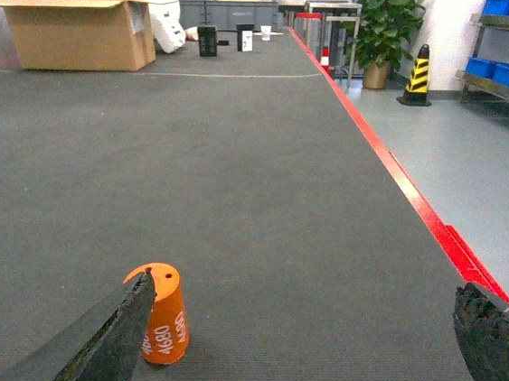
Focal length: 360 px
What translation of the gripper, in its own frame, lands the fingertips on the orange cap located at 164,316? left: 8.4 cm; down: 15.2 cm; forward: 12.1 cm
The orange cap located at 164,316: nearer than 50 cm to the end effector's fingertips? yes
